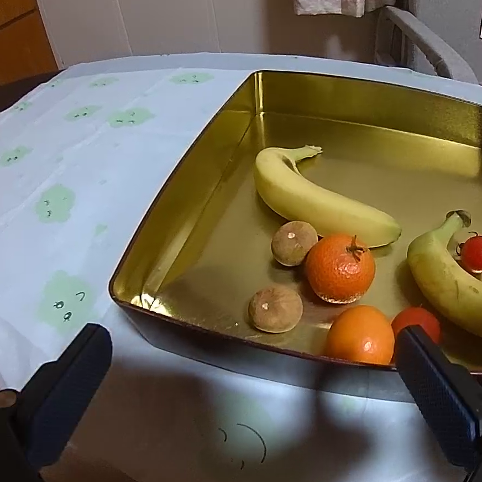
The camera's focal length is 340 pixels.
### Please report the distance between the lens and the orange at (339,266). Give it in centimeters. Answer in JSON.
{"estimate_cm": 17.6}

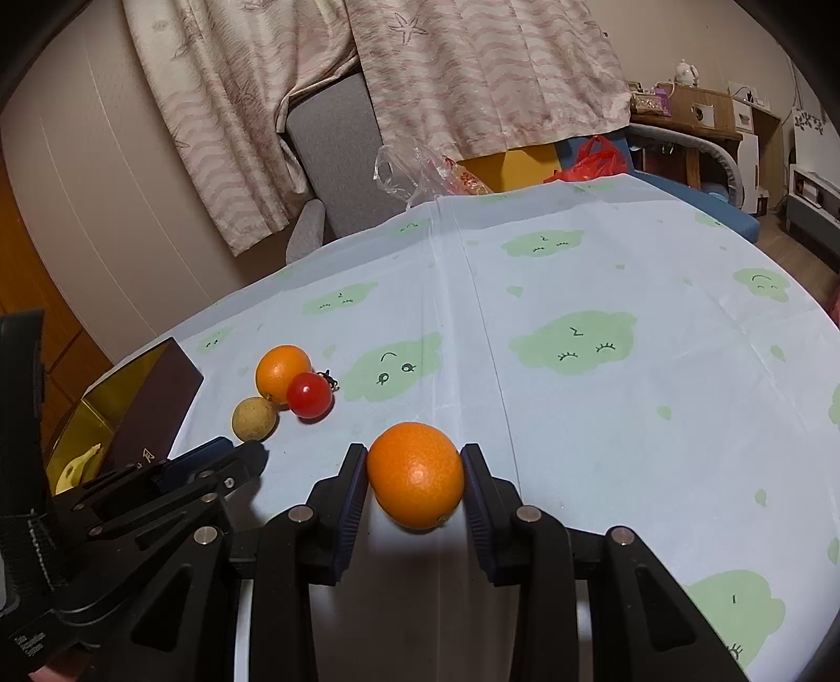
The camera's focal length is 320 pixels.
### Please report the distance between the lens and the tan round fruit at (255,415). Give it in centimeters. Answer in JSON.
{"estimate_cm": 16.6}

